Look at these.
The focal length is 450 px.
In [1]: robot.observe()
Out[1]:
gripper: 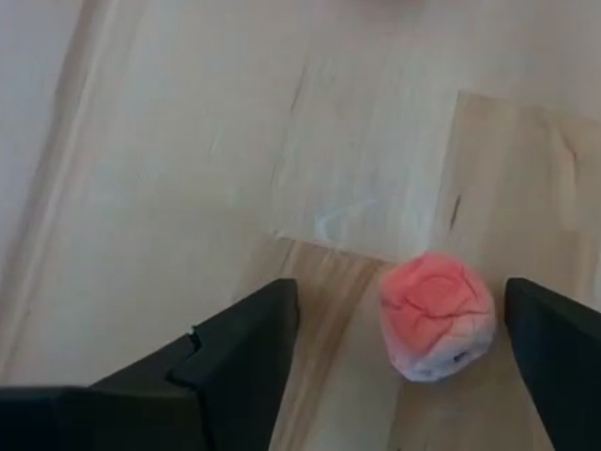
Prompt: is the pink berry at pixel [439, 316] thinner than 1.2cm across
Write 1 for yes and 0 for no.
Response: 0

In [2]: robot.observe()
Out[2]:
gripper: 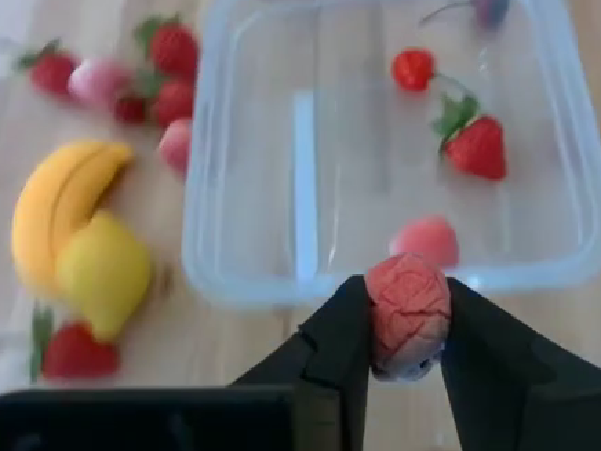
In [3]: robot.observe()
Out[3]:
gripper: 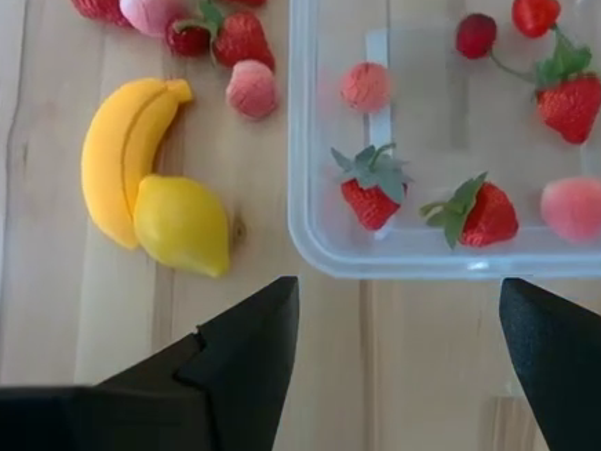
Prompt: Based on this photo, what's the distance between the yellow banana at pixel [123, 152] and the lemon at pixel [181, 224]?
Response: Around 5.4cm.

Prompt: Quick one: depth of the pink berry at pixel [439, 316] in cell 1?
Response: Around 9.0cm.

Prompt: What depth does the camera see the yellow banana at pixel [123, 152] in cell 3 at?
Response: Around 23.3cm.

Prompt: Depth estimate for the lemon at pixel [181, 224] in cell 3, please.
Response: Around 21.9cm.

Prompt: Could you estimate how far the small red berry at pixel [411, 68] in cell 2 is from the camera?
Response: Around 25.9cm.

